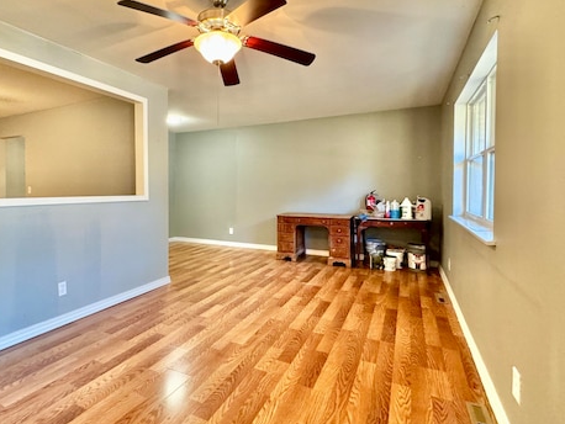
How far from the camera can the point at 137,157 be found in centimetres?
329

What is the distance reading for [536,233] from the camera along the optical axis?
1311mm

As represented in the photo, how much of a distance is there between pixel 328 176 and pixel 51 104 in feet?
14.1

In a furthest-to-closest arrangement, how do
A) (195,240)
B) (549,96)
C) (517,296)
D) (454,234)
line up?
(195,240) > (454,234) > (517,296) > (549,96)

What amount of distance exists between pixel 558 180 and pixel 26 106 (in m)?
5.48

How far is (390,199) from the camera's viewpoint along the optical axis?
5.19 meters

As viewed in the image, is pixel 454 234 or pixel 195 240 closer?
pixel 454 234

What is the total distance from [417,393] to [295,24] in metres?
2.45

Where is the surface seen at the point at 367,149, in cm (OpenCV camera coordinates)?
(128, -101, 523)

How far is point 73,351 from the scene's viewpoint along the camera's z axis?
2130 mm

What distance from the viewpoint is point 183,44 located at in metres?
1.87

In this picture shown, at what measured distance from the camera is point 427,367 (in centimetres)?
222

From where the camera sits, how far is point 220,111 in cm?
475

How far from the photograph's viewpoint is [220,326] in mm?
2653

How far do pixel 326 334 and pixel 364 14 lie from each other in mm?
2350

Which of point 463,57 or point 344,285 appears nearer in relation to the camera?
point 463,57

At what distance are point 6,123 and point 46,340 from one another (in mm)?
4263

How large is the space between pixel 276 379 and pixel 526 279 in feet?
4.46

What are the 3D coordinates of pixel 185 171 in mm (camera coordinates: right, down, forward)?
(-2085, -862, 6476)

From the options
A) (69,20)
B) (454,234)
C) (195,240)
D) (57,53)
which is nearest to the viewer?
(69,20)

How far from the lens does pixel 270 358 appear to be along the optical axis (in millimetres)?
2218

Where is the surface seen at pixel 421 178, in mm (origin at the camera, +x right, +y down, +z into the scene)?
(1998, -528, 5046)

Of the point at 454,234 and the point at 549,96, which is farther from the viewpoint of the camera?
the point at 454,234
